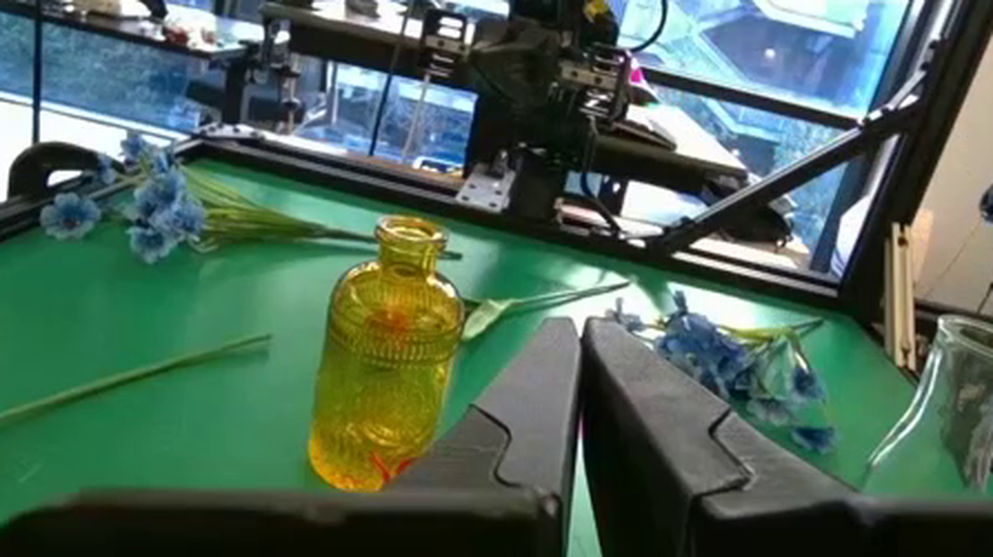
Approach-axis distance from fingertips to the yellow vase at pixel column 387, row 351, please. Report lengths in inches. 7.8
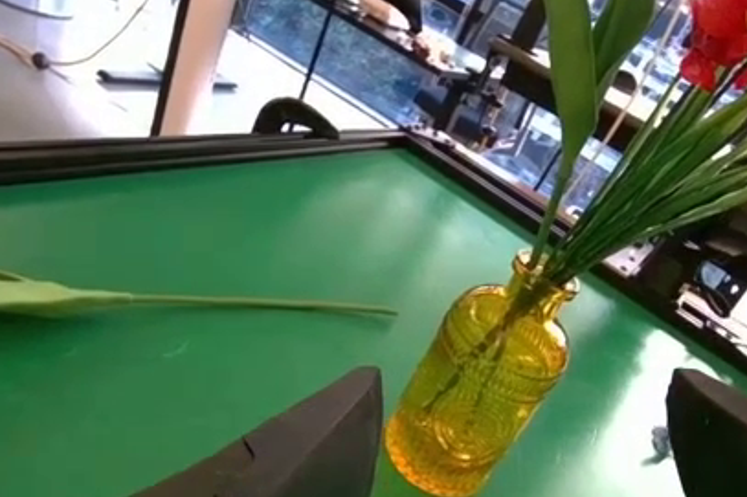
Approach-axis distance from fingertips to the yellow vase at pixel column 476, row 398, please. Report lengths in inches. 6.2
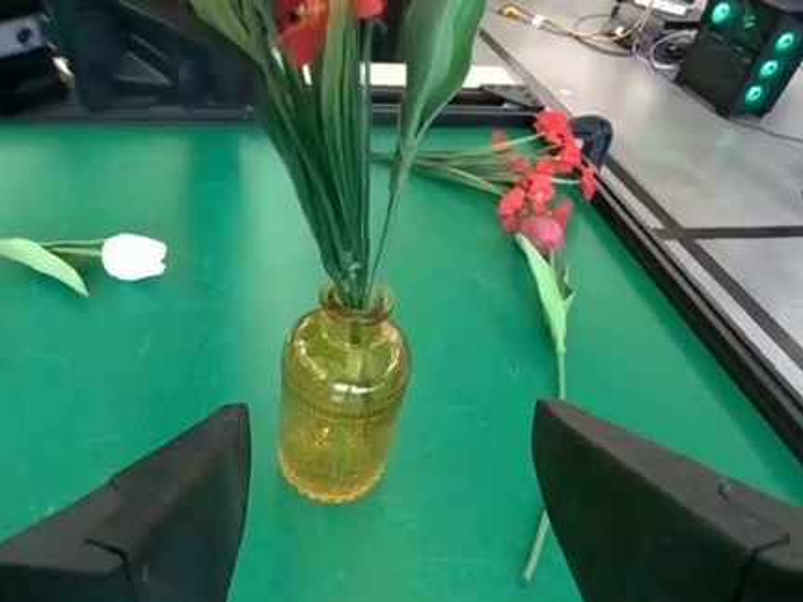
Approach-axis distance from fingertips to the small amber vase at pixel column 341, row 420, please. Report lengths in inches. 6.2
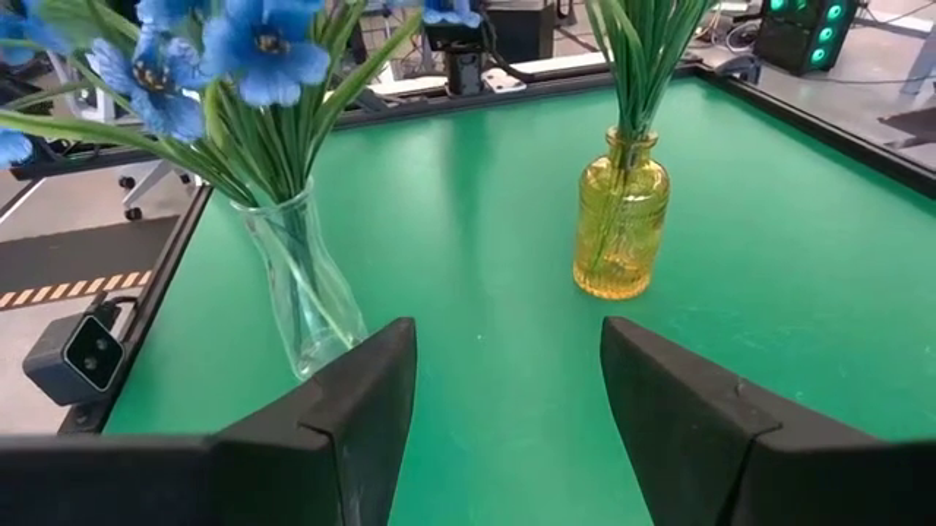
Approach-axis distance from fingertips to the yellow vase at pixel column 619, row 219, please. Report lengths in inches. 9.2
